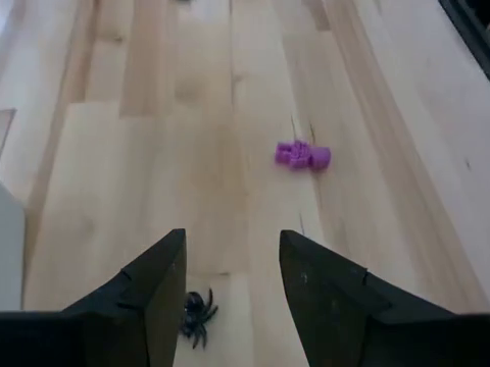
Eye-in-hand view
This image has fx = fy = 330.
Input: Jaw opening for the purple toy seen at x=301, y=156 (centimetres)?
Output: Roughly 1.8cm
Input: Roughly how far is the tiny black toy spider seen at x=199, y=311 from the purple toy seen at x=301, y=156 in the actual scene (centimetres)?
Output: Roughly 11.2cm
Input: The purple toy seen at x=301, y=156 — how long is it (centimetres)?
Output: Roughly 3.3cm
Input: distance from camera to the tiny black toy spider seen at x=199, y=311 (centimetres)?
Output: Roughly 17.7cm
